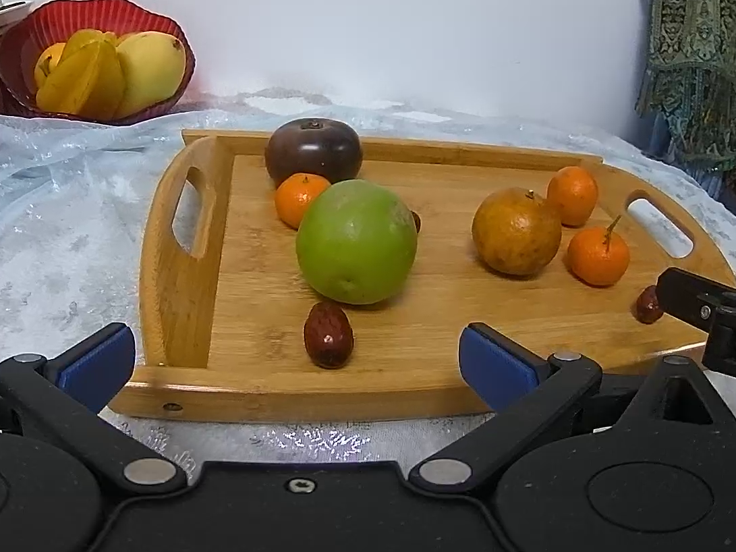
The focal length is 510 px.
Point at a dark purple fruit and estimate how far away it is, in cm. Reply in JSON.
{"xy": [312, 145], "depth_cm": 32.5}
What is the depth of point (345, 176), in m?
0.332
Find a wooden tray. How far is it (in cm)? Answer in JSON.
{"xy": [226, 310], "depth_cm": 23.9}
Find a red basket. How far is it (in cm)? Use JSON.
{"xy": [57, 20], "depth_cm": 53.2}
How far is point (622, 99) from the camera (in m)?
0.721
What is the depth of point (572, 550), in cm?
4.0
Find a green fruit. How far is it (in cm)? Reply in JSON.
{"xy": [357, 237], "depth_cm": 22.1}
